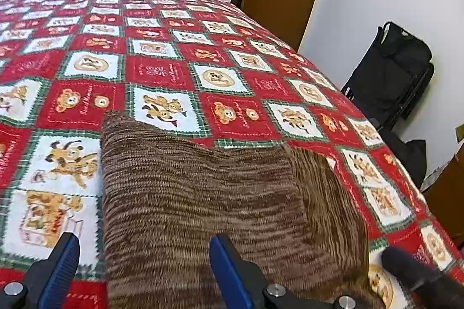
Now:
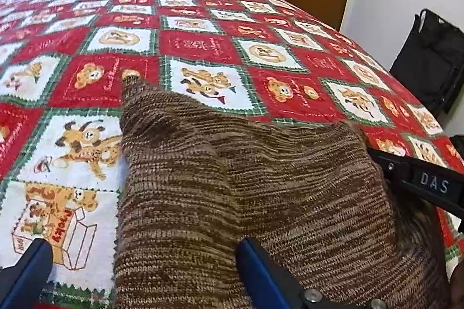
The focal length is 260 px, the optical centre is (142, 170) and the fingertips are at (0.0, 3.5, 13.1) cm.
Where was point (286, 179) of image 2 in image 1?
[222, 184]
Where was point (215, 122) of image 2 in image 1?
[170, 143]
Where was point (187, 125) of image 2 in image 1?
[150, 146]
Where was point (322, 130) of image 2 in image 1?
[259, 149]
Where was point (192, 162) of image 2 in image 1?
[155, 176]
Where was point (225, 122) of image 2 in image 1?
[177, 144]
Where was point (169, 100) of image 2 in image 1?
[137, 127]
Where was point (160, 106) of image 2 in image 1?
[130, 131]
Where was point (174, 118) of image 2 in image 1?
[141, 141]
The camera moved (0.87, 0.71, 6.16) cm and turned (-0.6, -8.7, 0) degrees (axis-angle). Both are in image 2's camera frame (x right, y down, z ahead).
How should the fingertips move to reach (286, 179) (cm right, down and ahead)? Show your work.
In image 1: (222, 184)
Lens distortion: too large to triangulate
Depth ~ 12.1 cm
Right of the camera ~ 7.5 cm
Down from the camera ~ 0.5 cm
Offset = (right, down, depth) - fingertips = (7.5, 0.5, 12.1) - (0.0, 3.5, 13.1) = (7.5, -3.0, -1.0) cm
Between the fingers? no
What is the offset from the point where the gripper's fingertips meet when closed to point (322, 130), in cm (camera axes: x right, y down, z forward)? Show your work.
In image 1: (259, 149)
Lens distortion: too large to triangulate
Depth ~ 14.1 cm
Right of the camera ~ 11.9 cm
Down from the camera ~ -2.6 cm
Offset = (right, down, depth) - fingertips = (11.9, -2.6, 14.1) - (0.0, 3.5, 13.1) = (11.9, -6.1, 1.0) cm
Between the fingers? no
